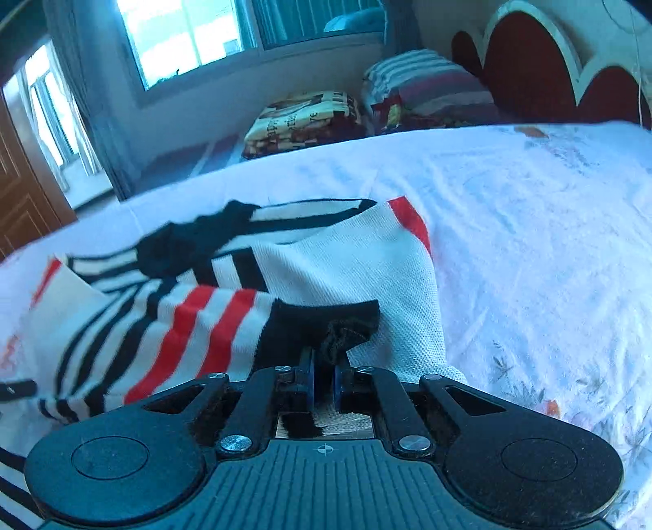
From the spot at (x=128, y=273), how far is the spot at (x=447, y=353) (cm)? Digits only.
33.3
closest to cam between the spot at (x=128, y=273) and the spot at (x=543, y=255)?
spot at (x=543, y=255)
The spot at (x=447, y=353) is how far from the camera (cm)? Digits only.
17.5
